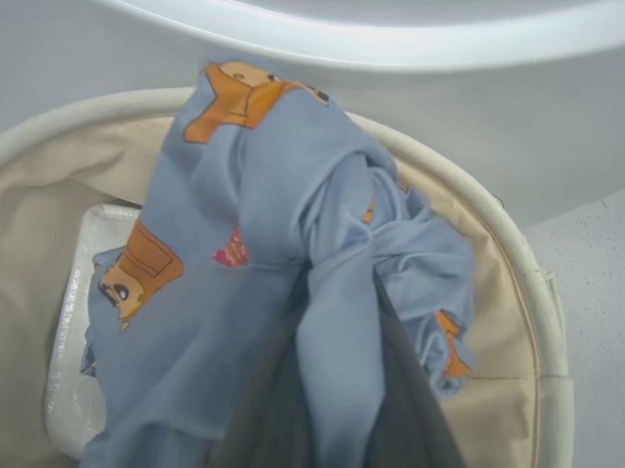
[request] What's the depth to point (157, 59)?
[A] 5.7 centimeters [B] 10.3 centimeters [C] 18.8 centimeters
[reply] C
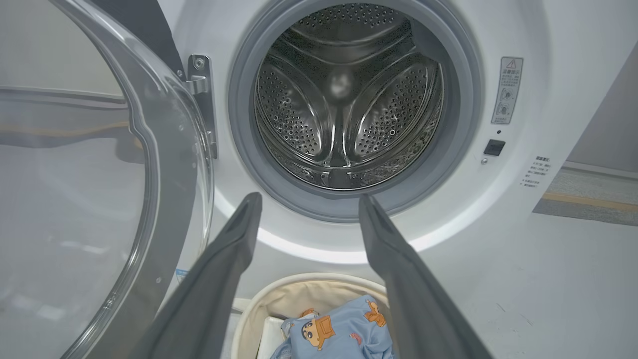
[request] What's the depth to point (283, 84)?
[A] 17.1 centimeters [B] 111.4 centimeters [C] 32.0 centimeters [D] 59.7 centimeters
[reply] D
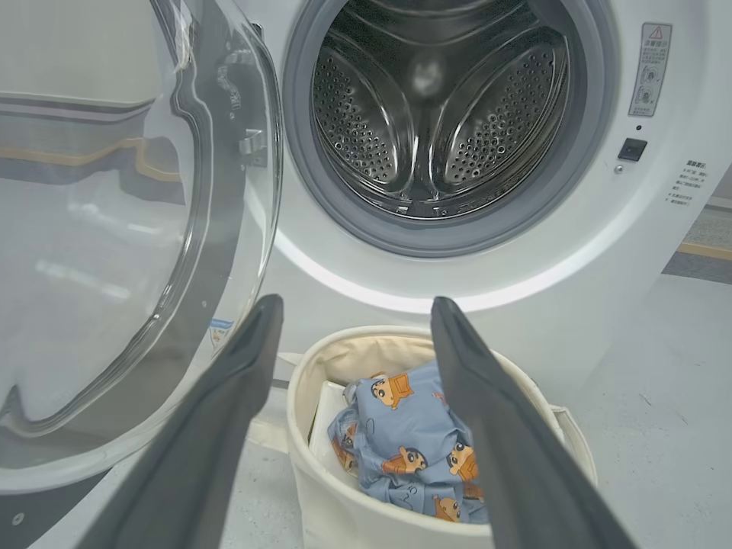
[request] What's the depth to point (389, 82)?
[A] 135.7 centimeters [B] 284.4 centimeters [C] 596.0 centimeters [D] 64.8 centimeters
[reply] D
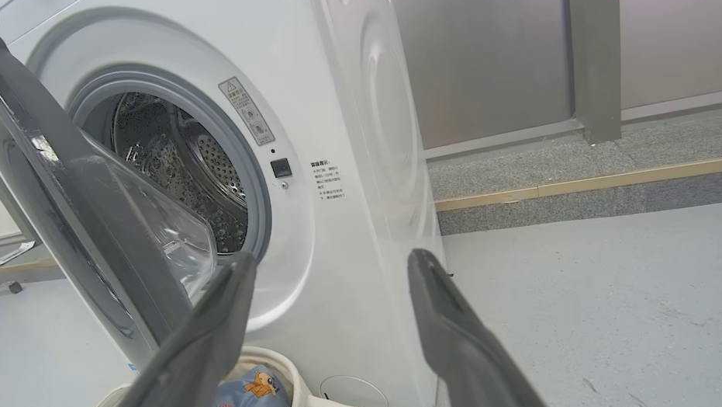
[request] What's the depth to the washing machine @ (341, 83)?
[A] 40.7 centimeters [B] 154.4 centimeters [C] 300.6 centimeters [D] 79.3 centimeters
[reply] A
